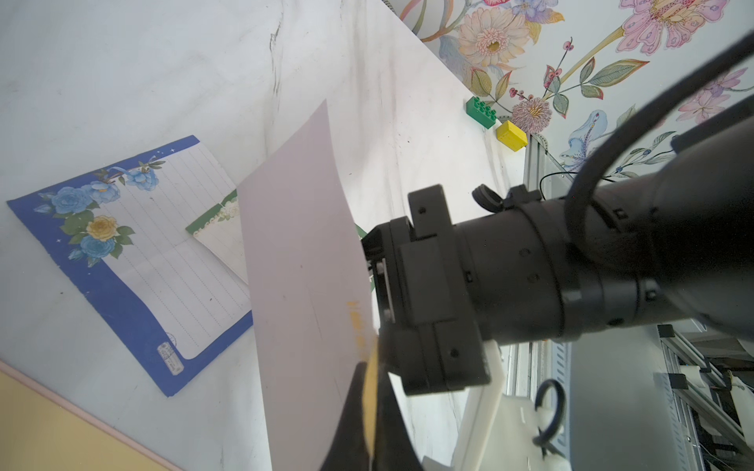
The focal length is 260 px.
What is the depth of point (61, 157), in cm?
20.2
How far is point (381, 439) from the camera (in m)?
0.06
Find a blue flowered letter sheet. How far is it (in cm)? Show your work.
Pixel: (142, 253)
Endpoints: (100, 168), (239, 337)
Apparent size = √((239 − 100)² + (337 − 168)²) = 219 px
Actual size ≈ 16.8 cm
Depth = focal length × actual size ÷ apparent size = 260 × 16.8 ÷ 219 = 19.9 cm
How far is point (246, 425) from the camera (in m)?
0.20
